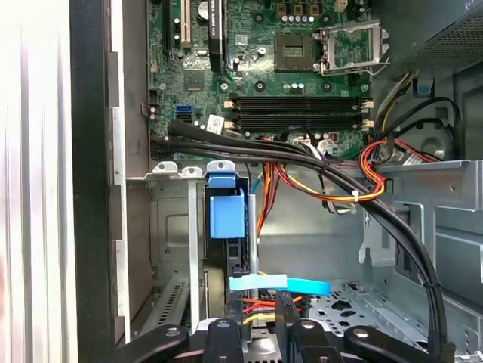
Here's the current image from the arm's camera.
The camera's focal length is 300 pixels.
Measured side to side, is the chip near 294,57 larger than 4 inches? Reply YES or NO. NO
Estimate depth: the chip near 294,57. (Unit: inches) 12.9 inches
